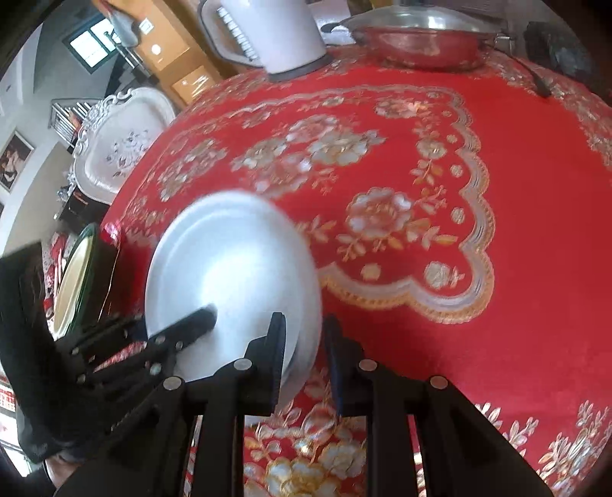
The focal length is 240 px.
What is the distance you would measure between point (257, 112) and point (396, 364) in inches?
14.06

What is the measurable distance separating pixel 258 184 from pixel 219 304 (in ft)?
0.401

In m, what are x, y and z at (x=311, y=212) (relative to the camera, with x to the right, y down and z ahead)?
(0.007, -0.037, 0.179)

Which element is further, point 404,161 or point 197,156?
point 197,156

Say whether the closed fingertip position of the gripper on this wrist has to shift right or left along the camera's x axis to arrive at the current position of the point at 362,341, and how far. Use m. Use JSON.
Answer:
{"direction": "right", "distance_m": 0.033}

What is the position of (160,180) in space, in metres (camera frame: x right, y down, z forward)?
(-0.247, -0.138, 0.339)

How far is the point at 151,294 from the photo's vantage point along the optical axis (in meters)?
0.143

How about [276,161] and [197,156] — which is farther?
[197,156]

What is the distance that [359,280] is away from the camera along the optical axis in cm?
14.3

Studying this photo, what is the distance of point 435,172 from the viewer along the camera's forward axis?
0.500 feet

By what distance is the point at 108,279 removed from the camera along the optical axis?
0.197 metres

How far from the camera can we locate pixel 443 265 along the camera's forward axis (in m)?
0.126

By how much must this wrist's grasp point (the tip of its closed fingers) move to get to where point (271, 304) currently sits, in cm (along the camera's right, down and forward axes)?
(-2.1, -0.9, 1.7)

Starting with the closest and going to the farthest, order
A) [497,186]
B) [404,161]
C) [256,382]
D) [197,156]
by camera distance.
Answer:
[256,382], [497,186], [404,161], [197,156]

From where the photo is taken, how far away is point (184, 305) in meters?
0.156

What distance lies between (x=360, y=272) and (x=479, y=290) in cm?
7.8

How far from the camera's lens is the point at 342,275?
0.488ft

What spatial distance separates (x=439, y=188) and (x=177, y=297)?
20.7 cm

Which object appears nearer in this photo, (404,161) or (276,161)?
(404,161)

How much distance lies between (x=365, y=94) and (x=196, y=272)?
0.884 ft

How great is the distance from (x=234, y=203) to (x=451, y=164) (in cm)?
16.5

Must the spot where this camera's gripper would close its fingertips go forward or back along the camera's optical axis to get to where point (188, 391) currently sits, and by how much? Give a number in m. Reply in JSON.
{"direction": "back", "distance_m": 0.063}

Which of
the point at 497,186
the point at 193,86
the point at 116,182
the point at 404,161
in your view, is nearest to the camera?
the point at 497,186

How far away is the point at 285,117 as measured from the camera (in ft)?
0.863

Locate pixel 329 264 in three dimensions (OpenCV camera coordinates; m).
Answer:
(0.017, 0.003, 0.155)

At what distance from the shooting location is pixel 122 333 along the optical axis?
13.1 cm

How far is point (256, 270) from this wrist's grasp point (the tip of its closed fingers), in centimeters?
4.8
